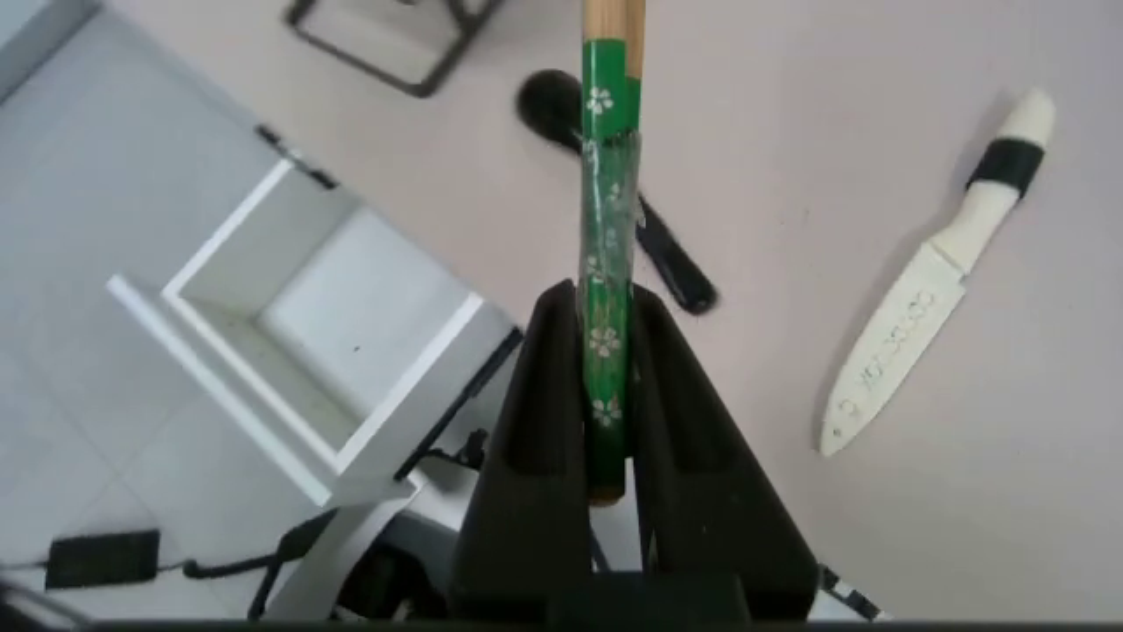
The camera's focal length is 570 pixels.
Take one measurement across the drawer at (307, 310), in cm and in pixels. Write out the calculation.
Actual size ≈ 34.5 cm
Edge pixels: (219, 227), (429, 426)
Size in the image = sqrt((429 - 219)^2 + (426 - 227)^2) = 289 px
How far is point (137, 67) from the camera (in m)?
1.39
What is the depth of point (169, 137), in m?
1.33
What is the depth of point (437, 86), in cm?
34.9
